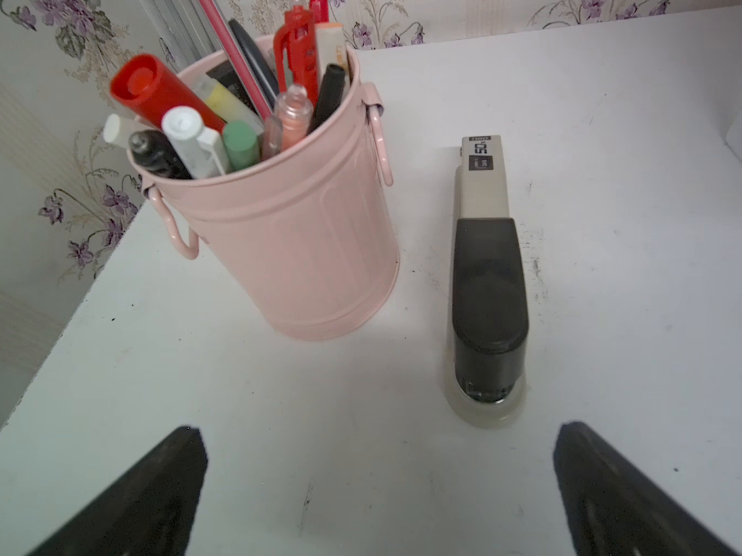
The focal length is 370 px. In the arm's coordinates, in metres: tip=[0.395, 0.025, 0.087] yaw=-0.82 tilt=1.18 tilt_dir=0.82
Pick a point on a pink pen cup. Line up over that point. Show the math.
Pink pen cup: pixel (291, 219)
Spot straight below the gripper: (414, 490)
Offset right in the image ≈ -0.031 m
Offset up in the image ≈ 0.068 m
Image right, in the arm's axes = (cos(yaw), sin(yaw)) = (cos(-0.82), sin(-0.82)) = (0.682, -0.731)
Image up, in the arm's axes = (-sin(yaw), cos(yaw)) = (0.731, 0.682)
Move = offset right × image right + offset up × image up = -0.031 × (0.682, -0.731) + 0.068 × (0.731, 0.682) = (0.029, 0.069) m
New position = tip + move = (0.395, 0.025) + (0.029, 0.069) = (0.424, 0.094) m
Length of the move = √(0.029² + 0.069²) = 0.075 m
Lined up to begin with (within 0.02 m)? 0.075 ≥ 0.02, so no
